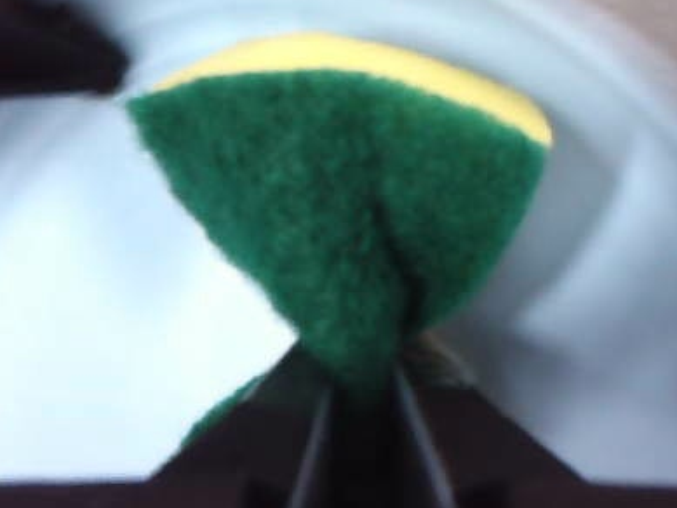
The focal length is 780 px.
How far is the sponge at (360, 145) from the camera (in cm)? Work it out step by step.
Physical span: about 4.2 cm
Endpoints: (237, 263), (447, 64)
Span in the image = sqrt((447 - 237)^2 + (263 - 64)^2) = 289 px
Depth = focal length * physical span / span in the image = 780 * 4.2 / 289 = 11.3 cm
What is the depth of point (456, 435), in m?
0.089
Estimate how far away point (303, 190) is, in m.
0.104
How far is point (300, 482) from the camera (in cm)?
7.9
